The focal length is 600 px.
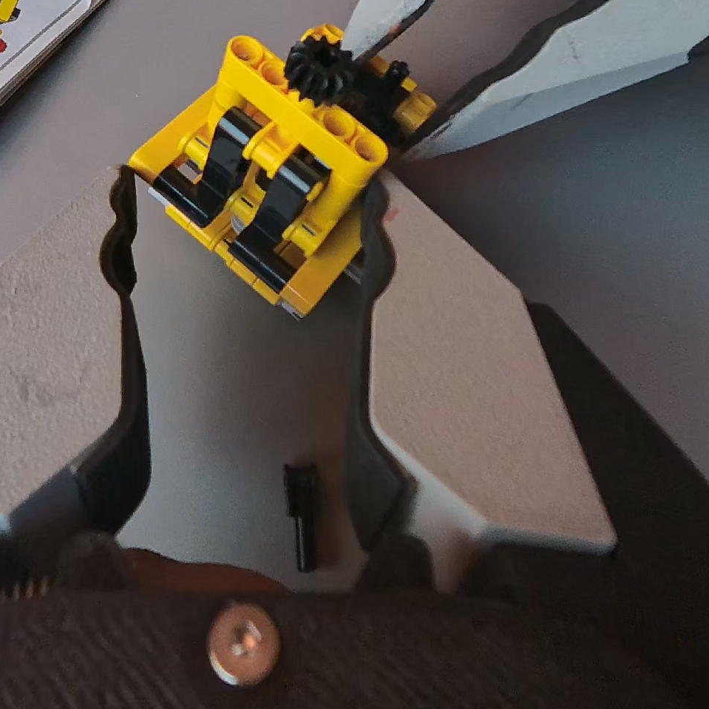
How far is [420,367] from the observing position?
0.09 m

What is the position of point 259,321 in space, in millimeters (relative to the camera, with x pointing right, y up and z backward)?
(-28, 11, -169)

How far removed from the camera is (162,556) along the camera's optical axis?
151 millimetres

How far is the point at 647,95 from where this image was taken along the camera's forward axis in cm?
21.8

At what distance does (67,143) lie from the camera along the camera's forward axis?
0.17 metres

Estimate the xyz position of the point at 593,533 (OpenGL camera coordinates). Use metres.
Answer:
(0.023, -0.017, -0.072)

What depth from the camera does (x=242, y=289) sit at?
0.17 m

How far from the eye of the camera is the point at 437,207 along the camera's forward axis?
19.0cm

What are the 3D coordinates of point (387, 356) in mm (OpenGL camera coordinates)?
(4, 1, -86)

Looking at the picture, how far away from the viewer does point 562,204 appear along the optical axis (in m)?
0.20

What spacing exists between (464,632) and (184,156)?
4.39 inches

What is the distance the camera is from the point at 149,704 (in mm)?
51

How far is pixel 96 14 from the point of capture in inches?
7.10
